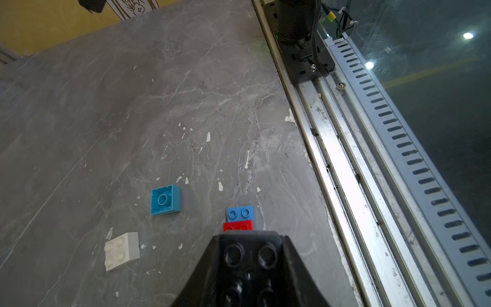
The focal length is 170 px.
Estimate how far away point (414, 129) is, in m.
0.22
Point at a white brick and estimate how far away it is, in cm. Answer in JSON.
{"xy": [121, 250], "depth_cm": 21.4}
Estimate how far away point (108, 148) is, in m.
0.30
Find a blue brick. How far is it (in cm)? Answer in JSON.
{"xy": [166, 196], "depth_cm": 22.7}
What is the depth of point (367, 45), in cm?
28.1
